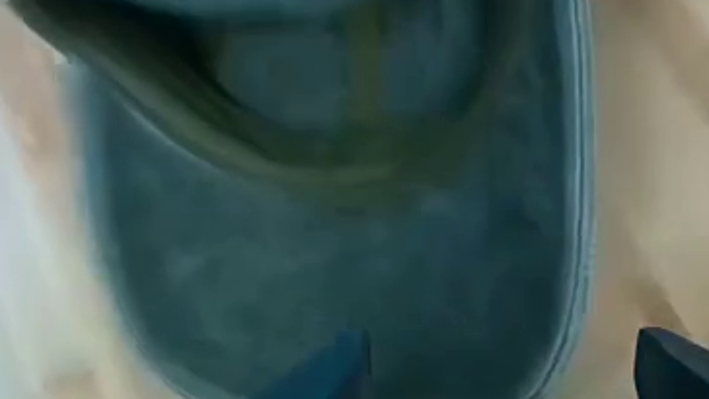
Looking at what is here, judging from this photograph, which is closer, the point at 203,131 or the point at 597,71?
the point at 597,71

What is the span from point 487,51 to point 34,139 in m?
0.219

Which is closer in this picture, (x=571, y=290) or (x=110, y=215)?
(x=571, y=290)

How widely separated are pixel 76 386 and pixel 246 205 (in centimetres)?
12.2

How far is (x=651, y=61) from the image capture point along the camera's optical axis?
7.04 inches

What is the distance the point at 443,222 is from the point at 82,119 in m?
0.166

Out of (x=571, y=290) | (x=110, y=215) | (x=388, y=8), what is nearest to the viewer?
(x=571, y=290)

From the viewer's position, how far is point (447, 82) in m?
0.207

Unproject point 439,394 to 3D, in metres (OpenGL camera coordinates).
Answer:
(0.027, -0.063, -0.199)

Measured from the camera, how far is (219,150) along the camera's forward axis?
24.1cm

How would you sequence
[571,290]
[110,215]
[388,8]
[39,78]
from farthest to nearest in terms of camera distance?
[39,78] → [110,215] → [388,8] → [571,290]

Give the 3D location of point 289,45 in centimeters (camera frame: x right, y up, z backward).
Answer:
(-2.2, 5.5, -24.1)

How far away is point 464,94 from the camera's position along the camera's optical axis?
204mm

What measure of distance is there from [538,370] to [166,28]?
7.47 inches

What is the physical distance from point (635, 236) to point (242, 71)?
6.10 inches

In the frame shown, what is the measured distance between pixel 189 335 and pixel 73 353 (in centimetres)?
7.3

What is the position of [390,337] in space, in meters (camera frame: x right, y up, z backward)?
(0.012, -0.046, -0.210)

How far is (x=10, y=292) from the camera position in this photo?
0.317 m

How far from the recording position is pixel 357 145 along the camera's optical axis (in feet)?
0.730

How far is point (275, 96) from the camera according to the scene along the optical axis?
243 millimetres

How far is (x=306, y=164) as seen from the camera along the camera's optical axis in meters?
0.231

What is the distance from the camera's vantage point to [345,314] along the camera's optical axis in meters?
0.220

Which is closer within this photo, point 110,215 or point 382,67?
point 382,67
